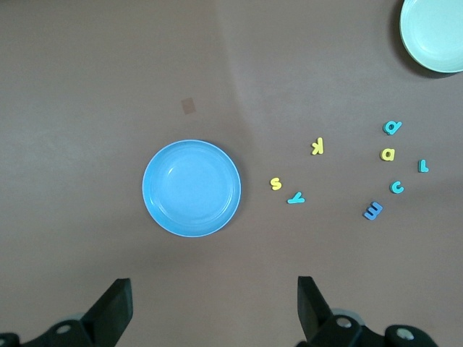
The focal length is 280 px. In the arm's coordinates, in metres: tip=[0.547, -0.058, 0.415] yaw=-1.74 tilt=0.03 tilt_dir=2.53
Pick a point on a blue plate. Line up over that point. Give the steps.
Blue plate: at (192, 183)
Where the gripper would land: (231, 183)
Error right in the picture: about -0.082 m
Error up in the picture: about -0.001 m
Picture right, in the arm's axes = (cos(yaw), sin(yaw)) = (cos(-1.74), sin(-1.74)) = (-0.168, -0.986)
Picture up, in the arm's axes = (-sin(yaw), cos(yaw)) = (0.986, -0.168)
Move = error right * picture right + error up * picture up = -0.082 * (-0.168, -0.986) + (-0.001) * (0.986, -0.168) = (0.013, 0.081) m
Target = tip + move = (0.547, -0.058) + (0.013, 0.081) = (0.560, 0.023) m
Length of the move = sqrt(0.013^2 + 0.081^2) = 0.082 m
Lined up before moving (within 0.02 m)? 0.082 >= 0.02, so no
